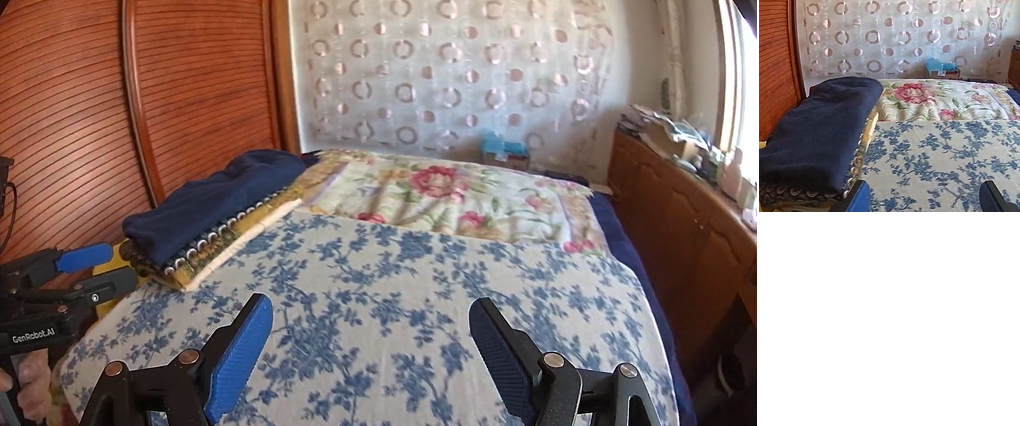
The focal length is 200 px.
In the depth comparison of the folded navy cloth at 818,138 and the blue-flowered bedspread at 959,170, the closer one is the folded navy cloth.
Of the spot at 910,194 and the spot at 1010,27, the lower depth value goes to the spot at 910,194.
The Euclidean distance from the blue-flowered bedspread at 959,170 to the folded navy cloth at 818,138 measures 21.5 centimeters.
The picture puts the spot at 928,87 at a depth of 130.7 centimeters.
